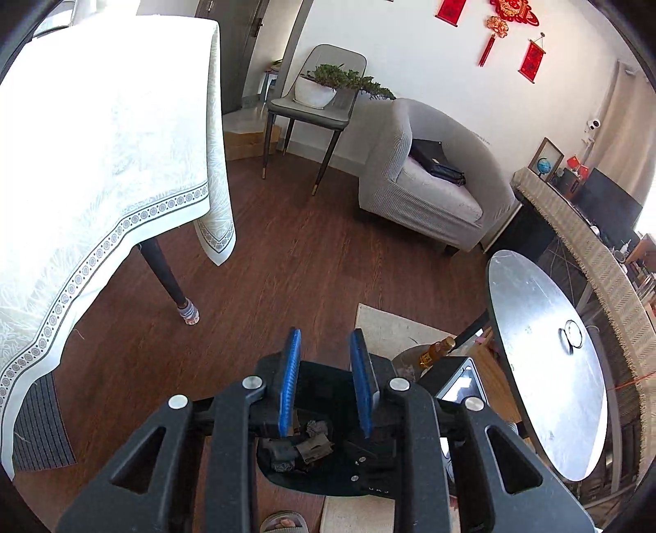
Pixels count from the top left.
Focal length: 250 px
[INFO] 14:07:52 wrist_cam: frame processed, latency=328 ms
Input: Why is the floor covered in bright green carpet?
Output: The floor is not covered in bright green carpet; it is mostly dark reddish-brown with a wood-like appearance.
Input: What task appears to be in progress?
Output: Possibly collecting or disposing of rubbish.
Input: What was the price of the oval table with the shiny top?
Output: Cannot be determined from the photo.
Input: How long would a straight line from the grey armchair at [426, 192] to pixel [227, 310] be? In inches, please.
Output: 36.7
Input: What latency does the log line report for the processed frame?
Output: The log line reports a latency of 328 ms.
